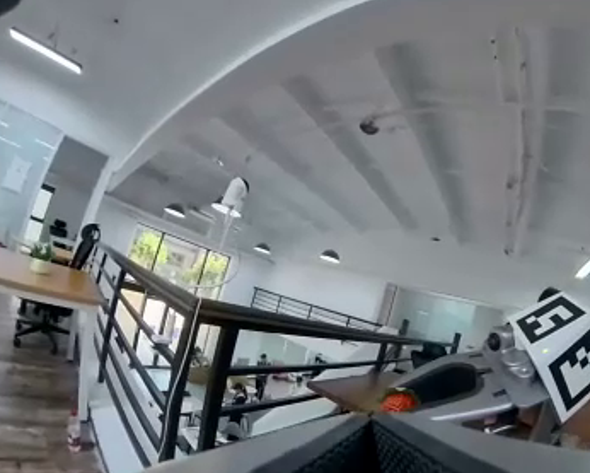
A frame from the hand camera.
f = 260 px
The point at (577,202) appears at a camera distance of 2.35 m.
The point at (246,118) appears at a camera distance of 4.57 m.
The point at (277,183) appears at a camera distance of 6.28 m.
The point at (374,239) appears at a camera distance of 7.03 m.
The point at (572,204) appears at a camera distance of 2.45 m.
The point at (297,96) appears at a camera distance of 3.53 m.
